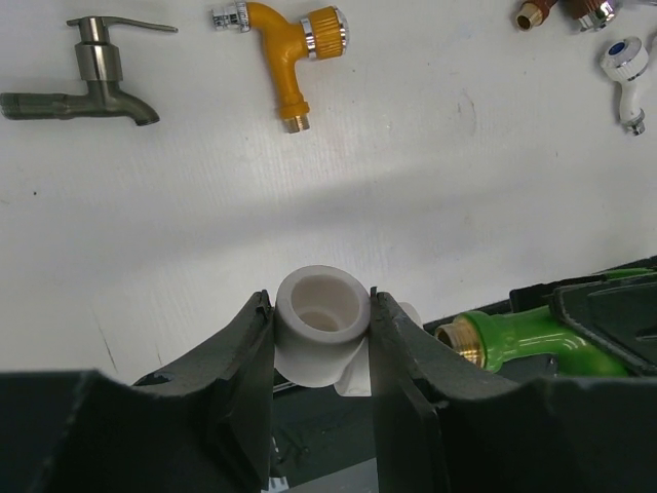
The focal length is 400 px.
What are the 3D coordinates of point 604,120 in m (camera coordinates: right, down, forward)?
(0.321, -0.155, 0.467)

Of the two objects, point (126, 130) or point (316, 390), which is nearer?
point (126, 130)

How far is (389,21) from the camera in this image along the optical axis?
36.7 cm

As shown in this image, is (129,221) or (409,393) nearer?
(409,393)

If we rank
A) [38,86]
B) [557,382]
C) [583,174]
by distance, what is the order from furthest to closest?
[583,174]
[38,86]
[557,382]

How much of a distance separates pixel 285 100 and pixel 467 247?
259mm

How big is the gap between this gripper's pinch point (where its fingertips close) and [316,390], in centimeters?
32.9

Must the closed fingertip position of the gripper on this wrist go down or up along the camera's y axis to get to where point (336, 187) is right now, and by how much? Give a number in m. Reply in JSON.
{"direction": "up", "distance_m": 0.082}

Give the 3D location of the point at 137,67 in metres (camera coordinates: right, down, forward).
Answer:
(-0.156, -0.150, 0.321)

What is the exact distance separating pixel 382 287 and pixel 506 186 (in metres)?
0.18

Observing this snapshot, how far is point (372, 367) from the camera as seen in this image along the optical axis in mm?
134

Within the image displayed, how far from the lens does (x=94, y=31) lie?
28.6 cm

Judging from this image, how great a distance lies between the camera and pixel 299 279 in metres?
0.14

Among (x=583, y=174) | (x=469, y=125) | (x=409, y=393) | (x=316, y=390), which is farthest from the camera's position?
(x=583, y=174)

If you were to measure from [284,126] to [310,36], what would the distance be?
0.08 m

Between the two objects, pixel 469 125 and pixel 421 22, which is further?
pixel 469 125

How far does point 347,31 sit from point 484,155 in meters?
0.20

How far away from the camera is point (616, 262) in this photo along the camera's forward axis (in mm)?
537

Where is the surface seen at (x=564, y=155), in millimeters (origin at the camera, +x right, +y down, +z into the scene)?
(272, -113, 464)

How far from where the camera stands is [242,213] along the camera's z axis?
378 millimetres

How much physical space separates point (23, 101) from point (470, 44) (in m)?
0.39

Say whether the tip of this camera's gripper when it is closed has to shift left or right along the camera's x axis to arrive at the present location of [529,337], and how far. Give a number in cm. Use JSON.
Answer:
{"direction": "right", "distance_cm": 9.0}

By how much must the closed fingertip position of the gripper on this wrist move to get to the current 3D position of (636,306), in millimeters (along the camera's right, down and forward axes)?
(131, 5, 18)

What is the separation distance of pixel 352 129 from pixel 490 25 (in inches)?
6.90

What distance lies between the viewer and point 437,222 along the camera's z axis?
44.1 centimetres

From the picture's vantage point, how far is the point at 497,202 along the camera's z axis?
1.496 feet

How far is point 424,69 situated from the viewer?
15.32 inches
